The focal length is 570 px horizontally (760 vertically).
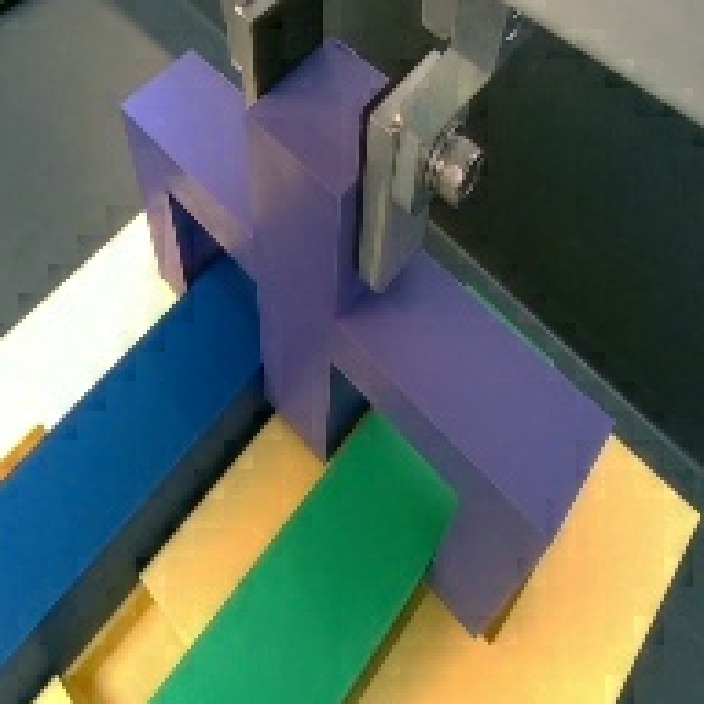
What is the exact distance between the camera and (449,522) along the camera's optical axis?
16.3 cm

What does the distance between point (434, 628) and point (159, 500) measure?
0.094m

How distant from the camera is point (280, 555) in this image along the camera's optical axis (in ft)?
0.553

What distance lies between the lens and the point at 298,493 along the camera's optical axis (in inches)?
7.97

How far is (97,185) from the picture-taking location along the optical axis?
0.324 m

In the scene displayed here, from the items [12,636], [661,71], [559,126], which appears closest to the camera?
[661,71]

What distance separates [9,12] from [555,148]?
1.223 ft

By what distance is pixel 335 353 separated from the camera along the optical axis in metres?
0.159

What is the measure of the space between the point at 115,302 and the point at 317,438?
0.328 ft

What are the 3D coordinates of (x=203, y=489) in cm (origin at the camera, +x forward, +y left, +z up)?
(20.0, 5.3, -3.7)

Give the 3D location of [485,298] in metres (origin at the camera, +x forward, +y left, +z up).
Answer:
(0.311, -0.070, 0.021)

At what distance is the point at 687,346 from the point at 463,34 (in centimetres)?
20.7

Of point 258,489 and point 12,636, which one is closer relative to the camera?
point 12,636

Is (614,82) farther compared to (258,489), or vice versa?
(614,82)

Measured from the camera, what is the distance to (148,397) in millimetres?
185

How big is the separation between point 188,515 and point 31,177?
21.9cm

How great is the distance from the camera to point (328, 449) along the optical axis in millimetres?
198

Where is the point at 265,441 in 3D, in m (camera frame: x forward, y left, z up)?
(0.209, 0.032, -0.025)

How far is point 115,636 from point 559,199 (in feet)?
0.777

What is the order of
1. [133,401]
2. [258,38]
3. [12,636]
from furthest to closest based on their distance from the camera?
[133,401]
[12,636]
[258,38]

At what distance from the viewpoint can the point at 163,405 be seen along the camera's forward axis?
185 mm

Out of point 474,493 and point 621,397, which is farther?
point 621,397

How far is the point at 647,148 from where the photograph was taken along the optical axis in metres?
0.243
